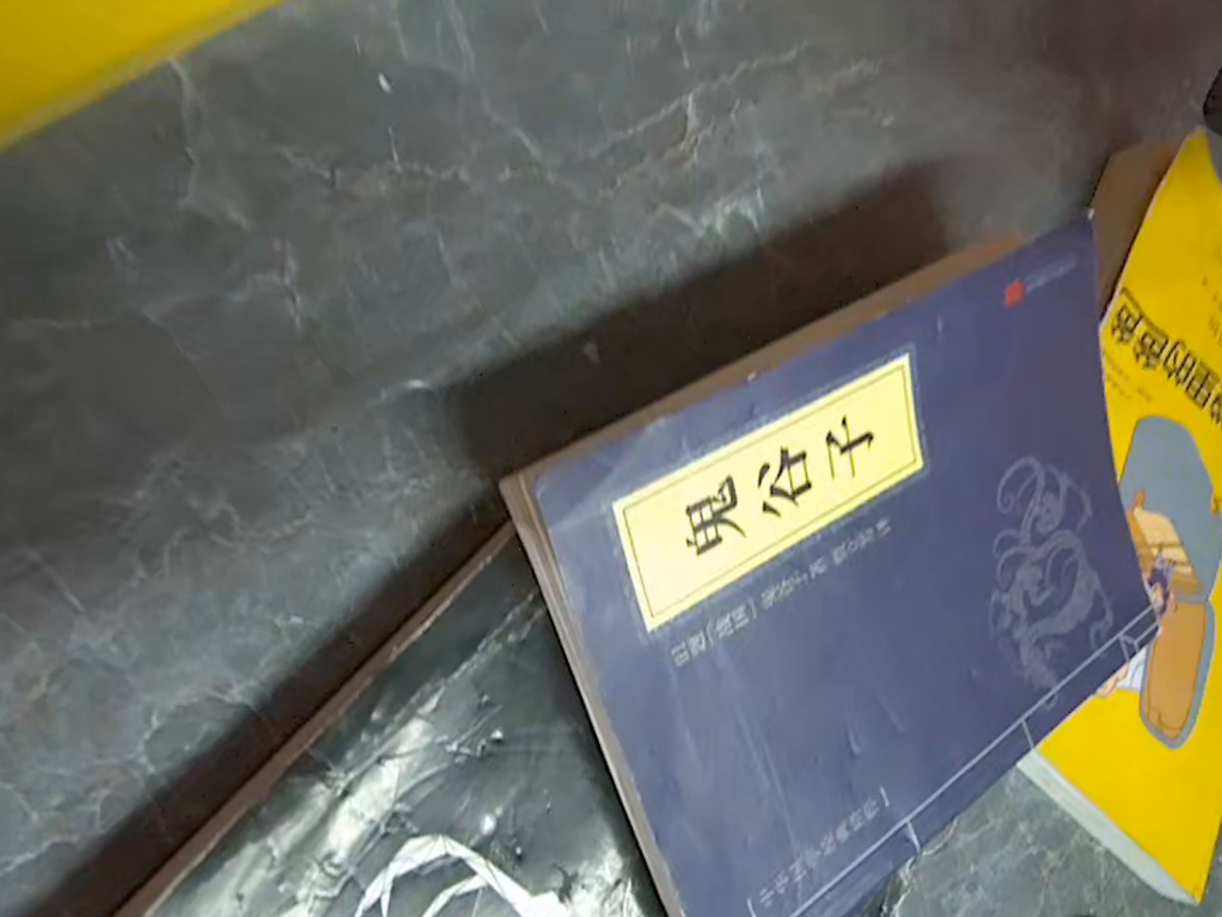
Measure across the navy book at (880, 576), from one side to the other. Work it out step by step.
Real span: about 13.2 cm
Edge pixels: (768, 348), (985, 788)
Span in pixels = sqrt((985 - 768)^2 + (788 - 348)^2) = 491 px
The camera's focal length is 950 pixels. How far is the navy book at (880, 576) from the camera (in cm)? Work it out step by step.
Depth = focal length * real span / span in pixels = 950 * 13.2 / 491 = 25.5 cm
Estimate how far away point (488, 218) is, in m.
0.24
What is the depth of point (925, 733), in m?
0.25
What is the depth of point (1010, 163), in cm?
33.3
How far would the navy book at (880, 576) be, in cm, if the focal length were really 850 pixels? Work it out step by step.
Depth = focal length * real span / span in pixels = 850 * 13.2 / 491 = 22.9 cm
